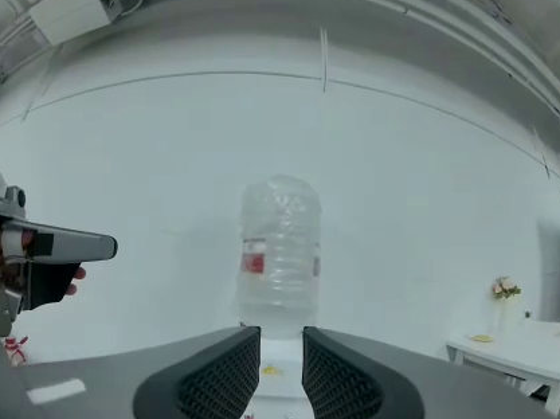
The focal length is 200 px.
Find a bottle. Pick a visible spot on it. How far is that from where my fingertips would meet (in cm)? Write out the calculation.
Where the fingertips would meet: at (263, 325), depth ≈ 10.7 cm
Bottle: at (280, 267), depth ≈ 54.3 cm
Forward = object depth − fingertip depth = 54.3 − 10.7 = 43.6 cm
Right of the fingertips ≈ 1.6 cm
Down from the fingertips ≈ 5.0 cm
Straight-line distance = √(forward² + right² + down²) = √(43.6² + 1.6² + 5.0²) = 43.9 cm
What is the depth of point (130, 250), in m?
0.78
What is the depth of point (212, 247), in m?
0.80
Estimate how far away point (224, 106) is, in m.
0.94
